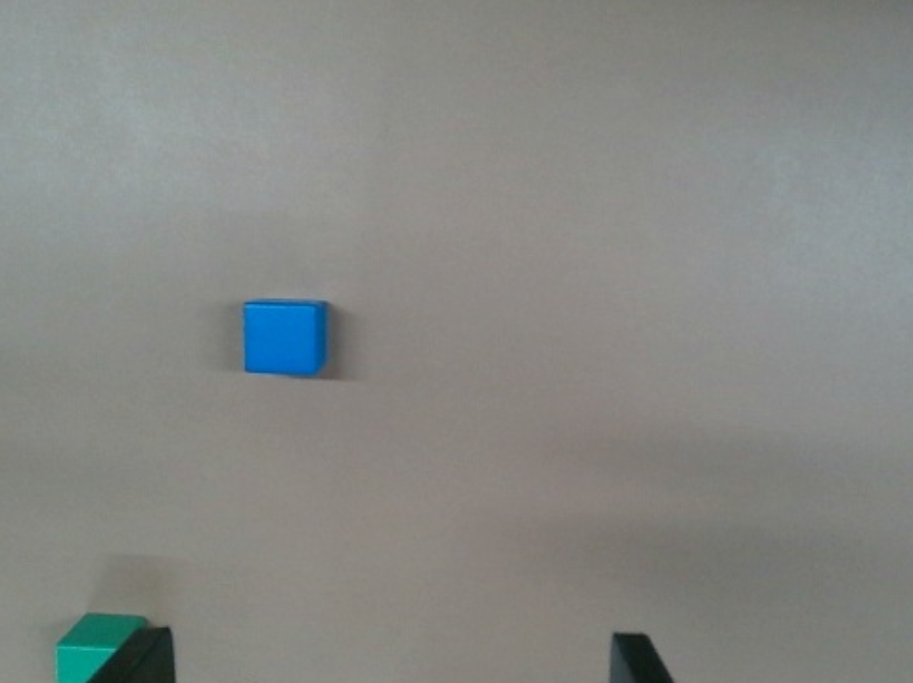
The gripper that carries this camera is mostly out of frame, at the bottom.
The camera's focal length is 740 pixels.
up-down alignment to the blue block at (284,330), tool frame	0.055 metres up
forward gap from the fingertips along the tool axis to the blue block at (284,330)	0.351 metres
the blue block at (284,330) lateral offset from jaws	0.098 metres to the left
